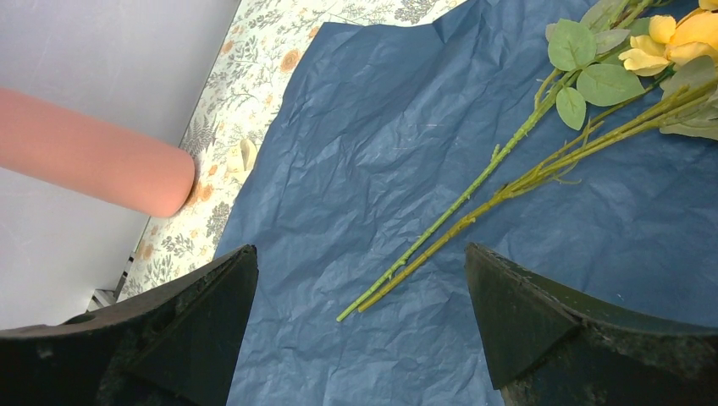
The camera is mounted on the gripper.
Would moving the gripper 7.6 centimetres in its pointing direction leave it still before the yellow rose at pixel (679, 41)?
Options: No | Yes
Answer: Yes
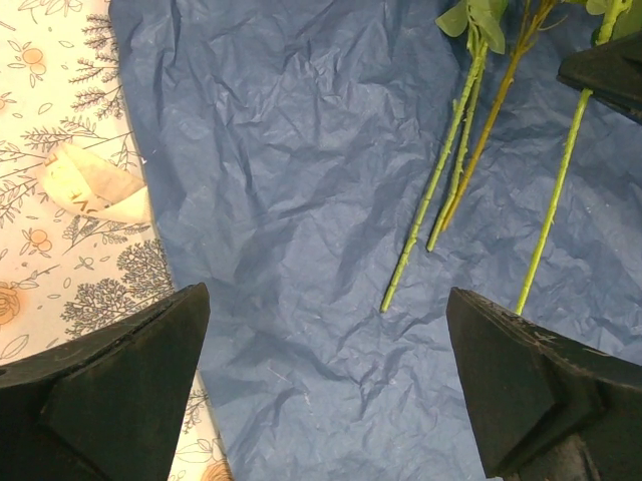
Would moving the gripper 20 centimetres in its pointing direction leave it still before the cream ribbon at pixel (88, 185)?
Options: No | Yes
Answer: No
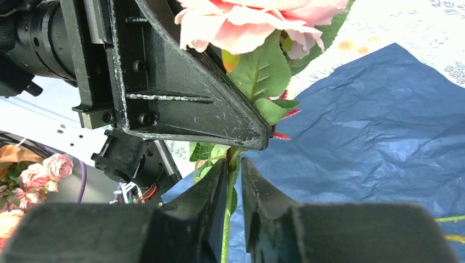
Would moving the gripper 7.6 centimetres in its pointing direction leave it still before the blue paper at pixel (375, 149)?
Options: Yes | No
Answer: Yes
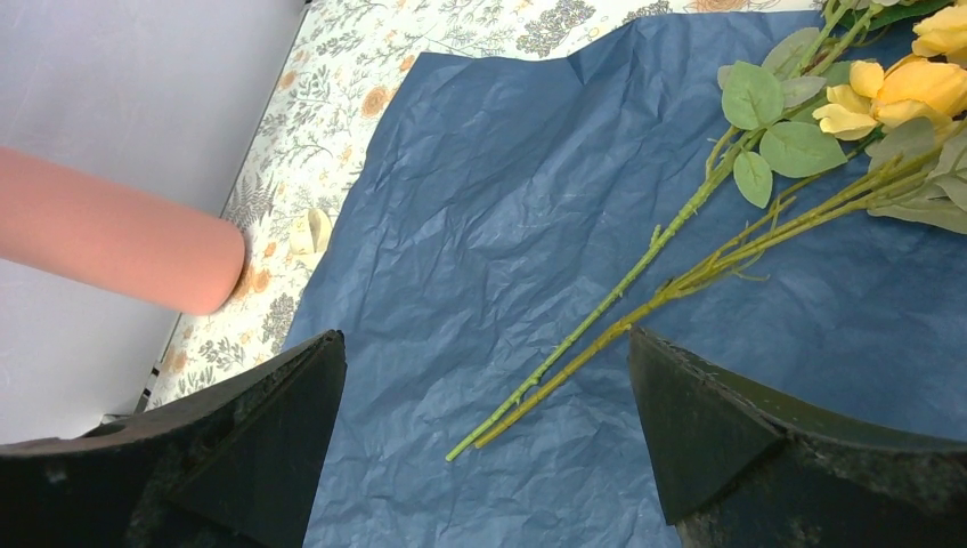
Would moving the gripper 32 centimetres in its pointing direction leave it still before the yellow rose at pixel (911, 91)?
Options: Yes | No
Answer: No
